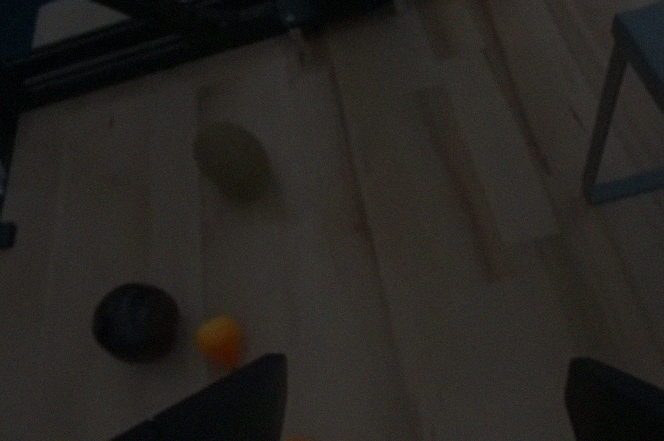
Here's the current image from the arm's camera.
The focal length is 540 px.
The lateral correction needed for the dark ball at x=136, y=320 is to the left.
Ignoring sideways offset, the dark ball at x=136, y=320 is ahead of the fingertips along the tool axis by 24.0 cm.
